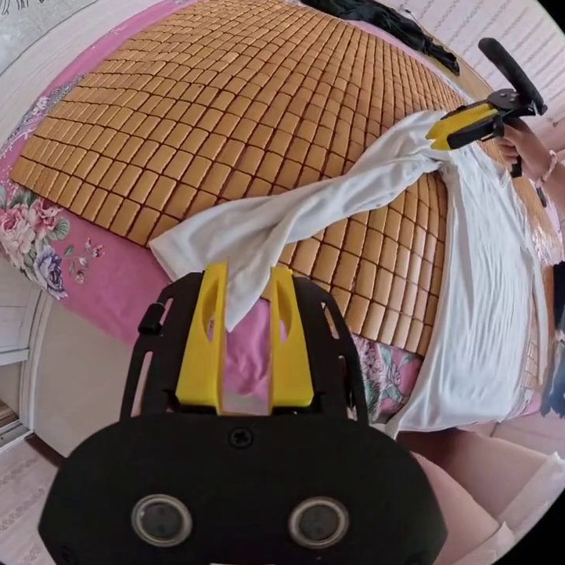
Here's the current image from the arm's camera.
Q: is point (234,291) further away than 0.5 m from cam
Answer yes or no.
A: No
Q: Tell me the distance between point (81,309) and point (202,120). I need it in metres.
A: approx 0.318 m
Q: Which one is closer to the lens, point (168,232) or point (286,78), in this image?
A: The nearer one is point (168,232).
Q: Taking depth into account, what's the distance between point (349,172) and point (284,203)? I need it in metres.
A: Roughly 0.116 m.
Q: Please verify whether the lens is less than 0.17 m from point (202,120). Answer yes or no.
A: No
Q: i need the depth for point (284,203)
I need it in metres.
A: 0.249 m.
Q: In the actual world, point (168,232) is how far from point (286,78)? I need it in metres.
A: Looks like 0.353 m.
